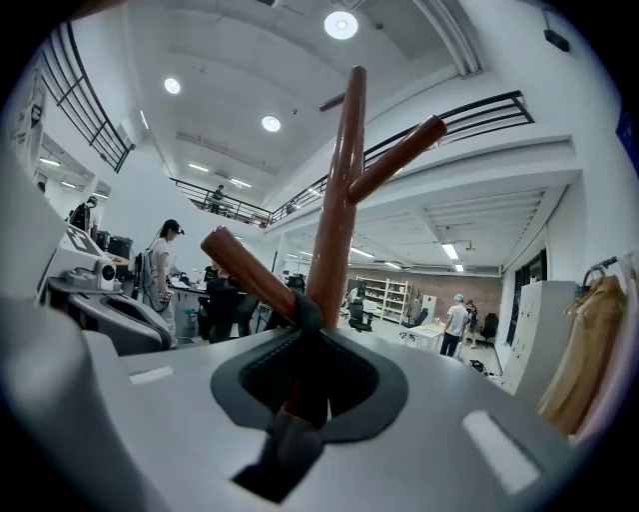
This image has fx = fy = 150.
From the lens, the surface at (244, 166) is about 6.44m away.
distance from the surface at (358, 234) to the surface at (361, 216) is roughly 1.64m
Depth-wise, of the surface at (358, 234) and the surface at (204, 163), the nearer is the surface at (358, 234).
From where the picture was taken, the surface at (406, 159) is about 0.09m away.
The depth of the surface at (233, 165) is 6.39m.
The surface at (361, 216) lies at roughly 2.39m from the camera.
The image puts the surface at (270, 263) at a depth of 7.40m.
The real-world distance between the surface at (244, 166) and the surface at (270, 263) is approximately 5.05m.
